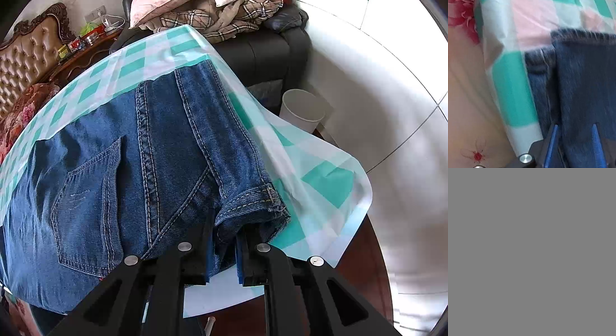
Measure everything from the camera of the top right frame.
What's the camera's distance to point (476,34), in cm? About 24.0 cm
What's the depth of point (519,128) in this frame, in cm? About 12.3 cm
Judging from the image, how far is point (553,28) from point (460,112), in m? About 0.165 m
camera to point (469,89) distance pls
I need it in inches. About 8.8 in
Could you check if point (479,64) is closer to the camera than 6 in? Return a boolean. False
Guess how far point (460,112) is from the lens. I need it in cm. About 21.0 cm
